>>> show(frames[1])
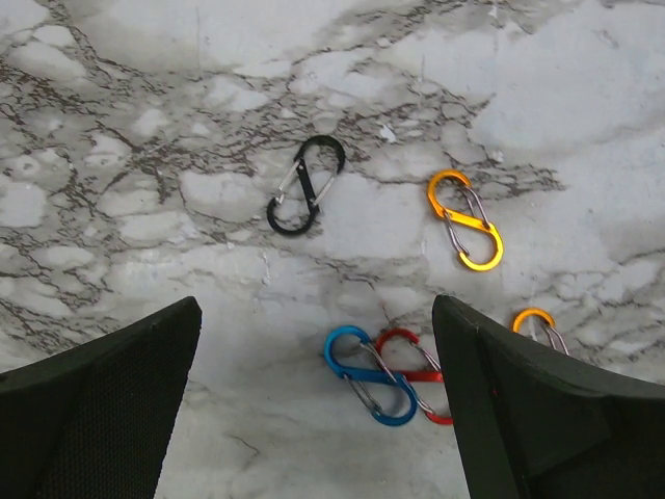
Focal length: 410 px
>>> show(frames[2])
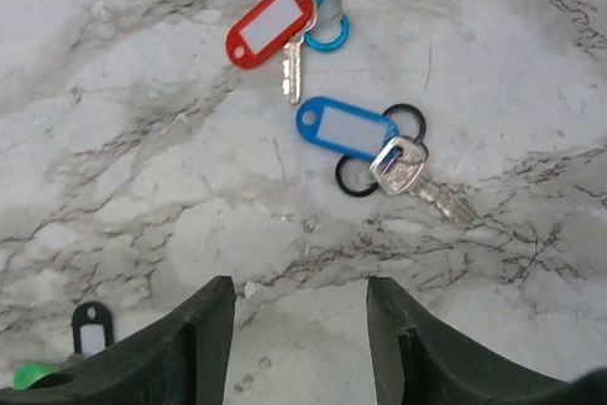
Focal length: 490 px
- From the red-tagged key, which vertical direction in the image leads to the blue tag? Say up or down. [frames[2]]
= down
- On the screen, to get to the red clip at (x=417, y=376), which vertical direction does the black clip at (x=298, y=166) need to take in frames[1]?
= down
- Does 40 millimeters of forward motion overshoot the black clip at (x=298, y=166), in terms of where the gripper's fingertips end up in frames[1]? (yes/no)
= No.
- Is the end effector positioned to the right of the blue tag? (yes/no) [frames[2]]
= No.
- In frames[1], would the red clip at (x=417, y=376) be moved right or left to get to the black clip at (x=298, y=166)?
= left
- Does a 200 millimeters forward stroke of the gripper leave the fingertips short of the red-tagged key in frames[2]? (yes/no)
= No.
